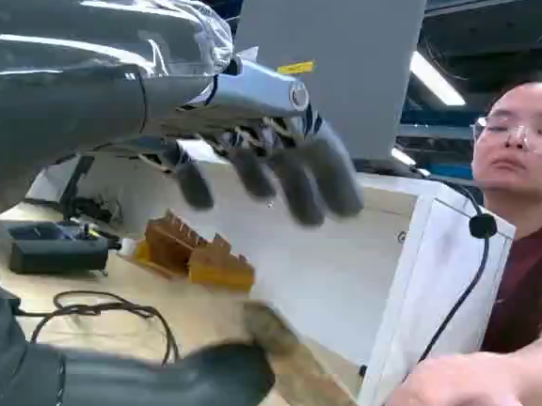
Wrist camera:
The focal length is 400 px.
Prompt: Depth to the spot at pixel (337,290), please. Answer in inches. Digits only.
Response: 26.2

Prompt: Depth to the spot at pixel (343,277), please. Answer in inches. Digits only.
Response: 26.0

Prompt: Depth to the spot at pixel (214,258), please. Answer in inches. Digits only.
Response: 30.8

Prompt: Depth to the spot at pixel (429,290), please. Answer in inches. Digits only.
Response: 15.7

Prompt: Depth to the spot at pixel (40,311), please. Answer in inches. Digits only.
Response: 17.8

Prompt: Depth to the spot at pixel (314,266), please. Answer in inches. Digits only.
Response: 28.0

